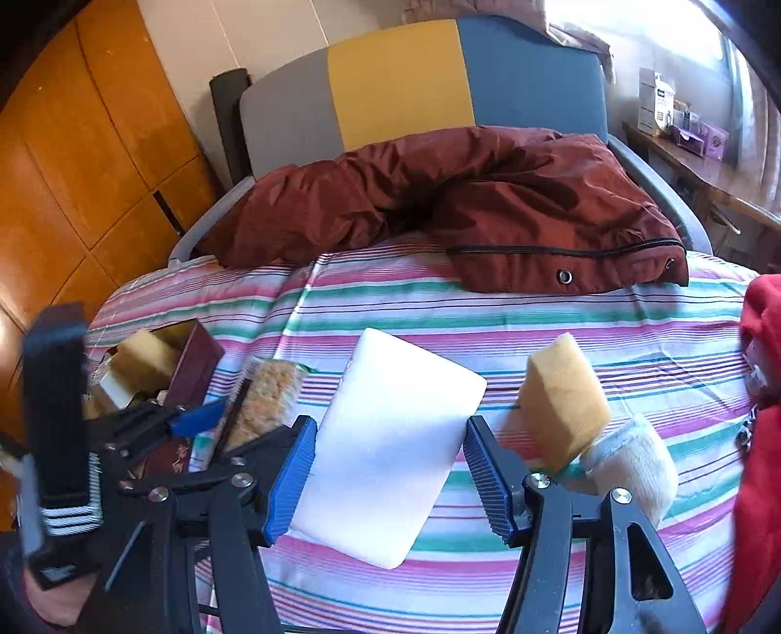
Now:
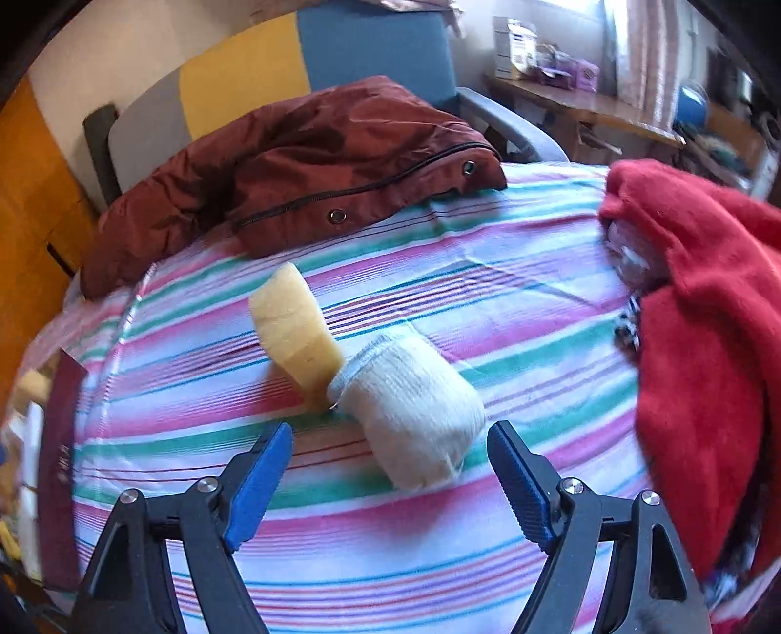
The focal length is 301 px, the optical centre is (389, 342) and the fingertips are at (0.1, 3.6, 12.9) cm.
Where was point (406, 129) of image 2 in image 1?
[623, 206]
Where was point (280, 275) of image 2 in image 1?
[567, 343]
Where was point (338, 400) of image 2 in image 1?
[594, 467]
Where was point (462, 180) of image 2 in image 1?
[661, 272]
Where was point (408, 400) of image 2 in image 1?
[651, 477]
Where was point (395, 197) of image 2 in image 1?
[613, 274]
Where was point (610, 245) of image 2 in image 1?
[745, 357]
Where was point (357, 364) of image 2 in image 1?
[616, 441]
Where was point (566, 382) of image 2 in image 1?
[706, 469]
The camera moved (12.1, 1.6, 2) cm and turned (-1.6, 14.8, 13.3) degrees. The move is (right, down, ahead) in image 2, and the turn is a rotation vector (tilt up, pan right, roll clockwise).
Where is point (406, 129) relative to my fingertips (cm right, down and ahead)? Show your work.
In image 1: (623, 206)
Lens distortion: too large to triangulate
Depth ≈ 23.5 cm
Right of the camera ≈ 1.6 cm
Down from the camera ≈ -20.3 cm
From the fingertips = (right, down, depth) - fingertips = (1.6, -20.3, 23.5) - (0.1, 3.6, 12.9) = (1.5, -23.9, 10.6) cm
If I closed now, would that point be between the fingertips? no
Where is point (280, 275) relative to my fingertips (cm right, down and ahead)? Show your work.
In image 1: (567, 343)
Lens distortion: too large to triangulate
Depth ≈ 16.2 cm
Right of the camera ≈ -6.3 cm
Down from the camera ≈ -3.8 cm
From the fingertips = (right, down, depth) - fingertips = (-6.3, -3.8, 16.2) - (0.1, 3.6, 12.9) = (-6.4, -7.4, 3.3) cm
If I closed now, would that point be between the fingertips? no
